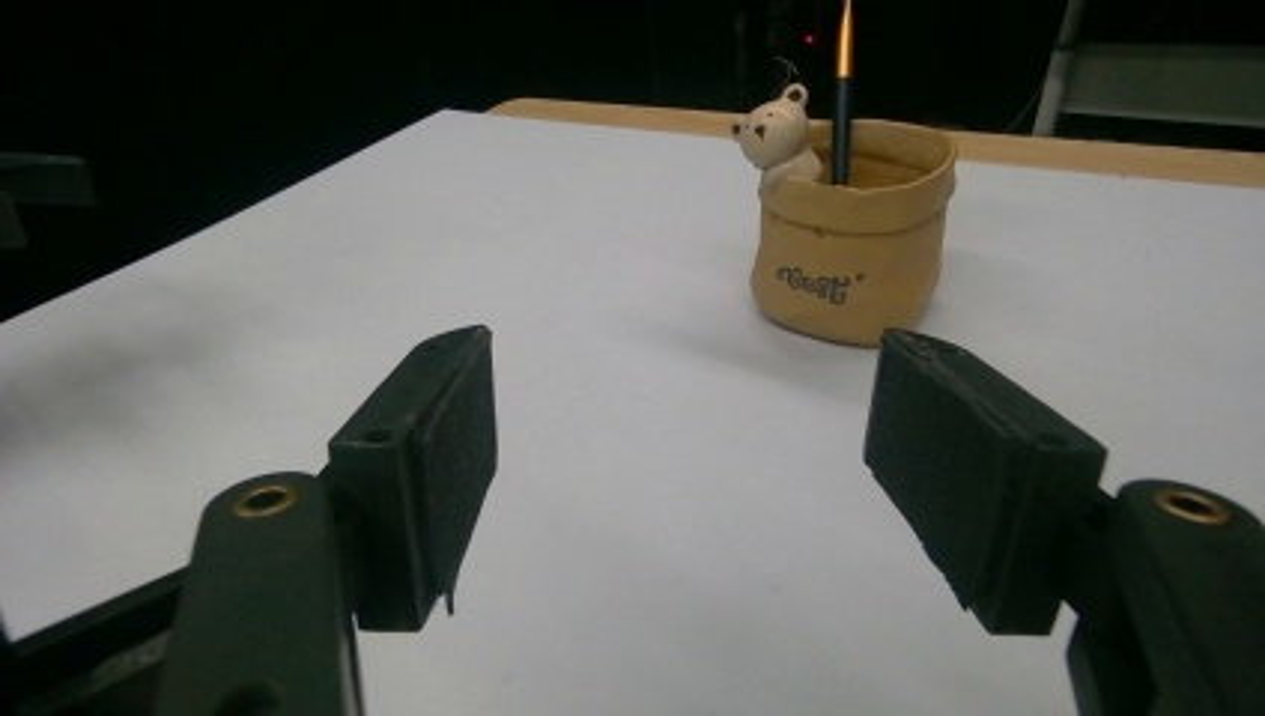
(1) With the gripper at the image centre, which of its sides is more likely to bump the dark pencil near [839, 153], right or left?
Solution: right
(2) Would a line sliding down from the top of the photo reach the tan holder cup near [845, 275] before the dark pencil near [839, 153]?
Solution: no
